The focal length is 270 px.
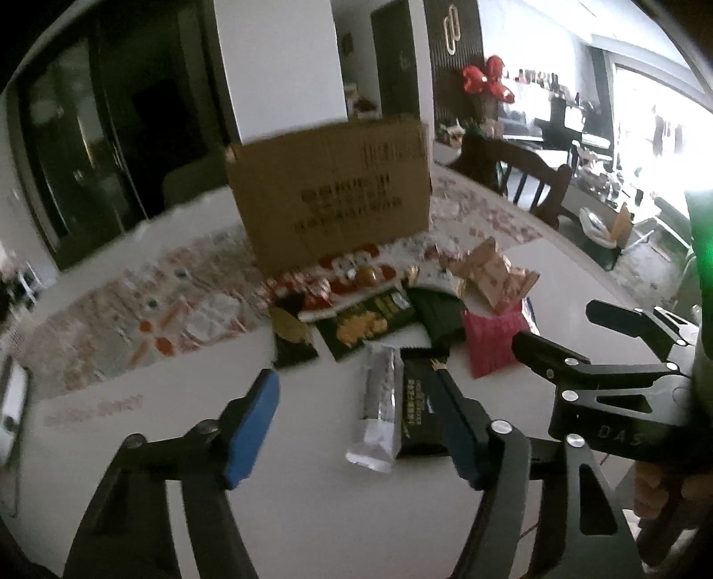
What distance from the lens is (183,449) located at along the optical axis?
6.1 centimetres

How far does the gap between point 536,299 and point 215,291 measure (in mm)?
389

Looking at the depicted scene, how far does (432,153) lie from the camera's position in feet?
7.72

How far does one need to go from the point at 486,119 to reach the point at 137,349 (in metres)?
3.06

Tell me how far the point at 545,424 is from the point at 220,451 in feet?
0.72

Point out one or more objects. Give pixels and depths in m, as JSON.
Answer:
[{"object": "white table", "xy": [312, 512], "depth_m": 0.143}, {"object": "pink packet", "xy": [490, 343], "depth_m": 0.202}, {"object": "black bar", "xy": [419, 409], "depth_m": 0.183}, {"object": "silver bar", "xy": [379, 409], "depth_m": 0.182}, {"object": "green packet", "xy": [365, 320], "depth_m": 0.246}, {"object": "open cardboard box", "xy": [330, 196], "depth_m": 0.281}]

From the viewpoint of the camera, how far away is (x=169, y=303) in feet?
1.06

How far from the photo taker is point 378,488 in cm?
15.3

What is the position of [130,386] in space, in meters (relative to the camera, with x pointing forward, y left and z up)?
(0.225, 0.254, -0.095)

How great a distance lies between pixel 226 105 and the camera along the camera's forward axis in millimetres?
1008

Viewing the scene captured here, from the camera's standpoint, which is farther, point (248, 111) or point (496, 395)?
point (248, 111)

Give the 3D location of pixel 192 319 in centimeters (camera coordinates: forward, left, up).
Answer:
(29.2, 19.5, -2.0)

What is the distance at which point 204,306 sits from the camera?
0.31 metres

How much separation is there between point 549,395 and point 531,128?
3.66m

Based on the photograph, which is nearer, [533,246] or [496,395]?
[496,395]

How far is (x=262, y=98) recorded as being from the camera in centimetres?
106.1

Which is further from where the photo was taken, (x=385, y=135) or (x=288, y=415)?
(x=385, y=135)

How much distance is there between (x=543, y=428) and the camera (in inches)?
6.24
